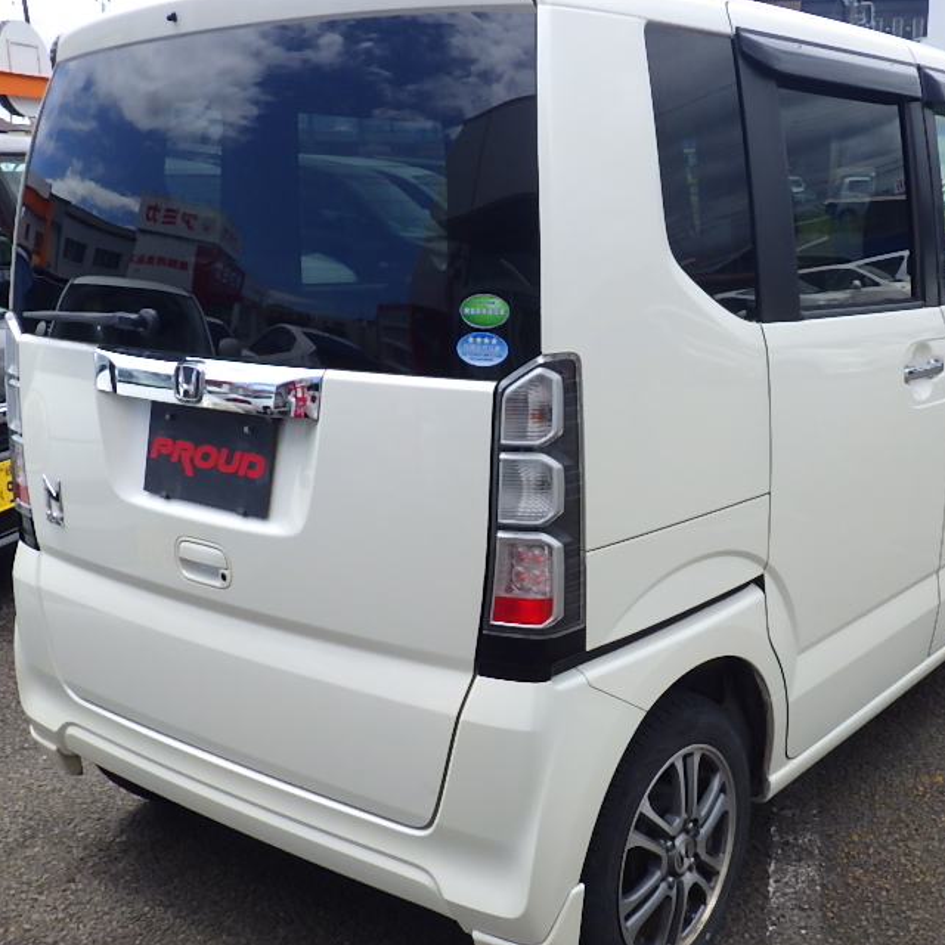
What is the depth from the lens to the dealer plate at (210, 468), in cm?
205.9
